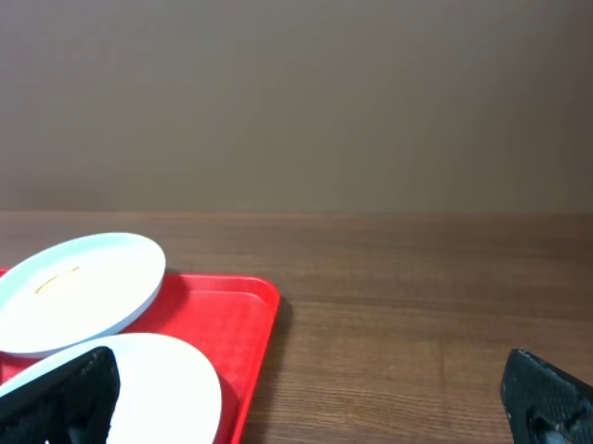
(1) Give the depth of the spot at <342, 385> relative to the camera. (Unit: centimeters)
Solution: 32.1cm
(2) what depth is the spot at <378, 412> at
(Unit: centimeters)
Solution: 29.6cm
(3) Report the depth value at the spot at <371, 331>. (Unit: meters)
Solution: 0.376m
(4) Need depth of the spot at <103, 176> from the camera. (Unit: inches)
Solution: 26.2in
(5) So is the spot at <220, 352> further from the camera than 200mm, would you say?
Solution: Yes
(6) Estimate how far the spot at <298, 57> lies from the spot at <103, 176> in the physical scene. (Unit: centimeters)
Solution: 37.6cm
